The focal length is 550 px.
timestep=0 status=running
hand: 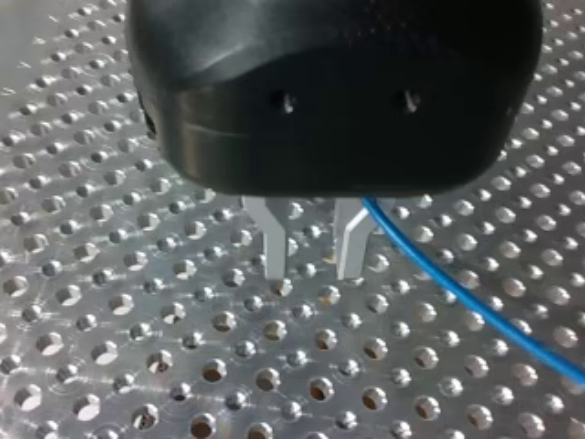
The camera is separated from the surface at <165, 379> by 19.8 cm.
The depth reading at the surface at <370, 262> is 24.1 cm.
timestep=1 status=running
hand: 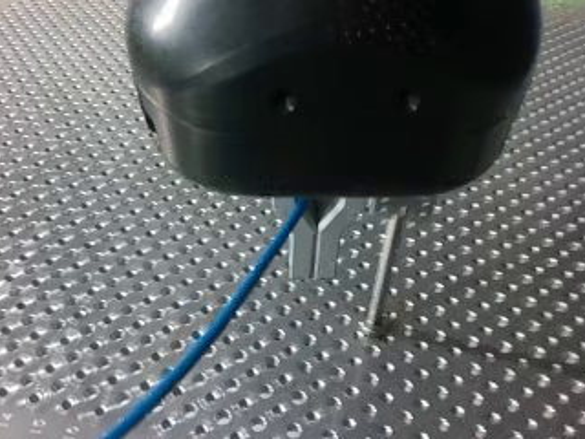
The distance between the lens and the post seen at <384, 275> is 32.2 cm.
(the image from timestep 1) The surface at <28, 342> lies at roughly 34.2 cm from the camera.
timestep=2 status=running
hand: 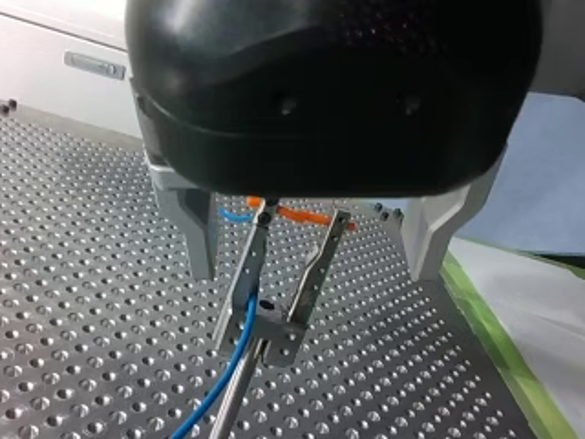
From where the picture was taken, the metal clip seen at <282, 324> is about 19.5 cm away.
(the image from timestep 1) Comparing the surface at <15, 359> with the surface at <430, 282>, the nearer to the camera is the surface at <15, 359>.
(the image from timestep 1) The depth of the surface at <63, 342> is 34.6 cm.
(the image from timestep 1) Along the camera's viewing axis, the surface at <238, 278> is 38.5 cm out.
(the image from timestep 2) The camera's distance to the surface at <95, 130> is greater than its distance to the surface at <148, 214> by 17.1 cm.
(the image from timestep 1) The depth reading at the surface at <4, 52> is 60.3 cm.
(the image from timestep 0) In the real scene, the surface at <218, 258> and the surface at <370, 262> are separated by 6.5 cm, point to point.
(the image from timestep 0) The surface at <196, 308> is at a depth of 21.6 cm.
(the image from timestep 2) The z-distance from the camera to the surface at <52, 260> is 40.5 cm.
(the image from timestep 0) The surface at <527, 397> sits 21.7 cm from the camera.
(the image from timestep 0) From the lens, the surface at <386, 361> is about 21.6 cm away.
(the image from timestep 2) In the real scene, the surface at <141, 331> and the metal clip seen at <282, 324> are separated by 20.1 cm, point to point.
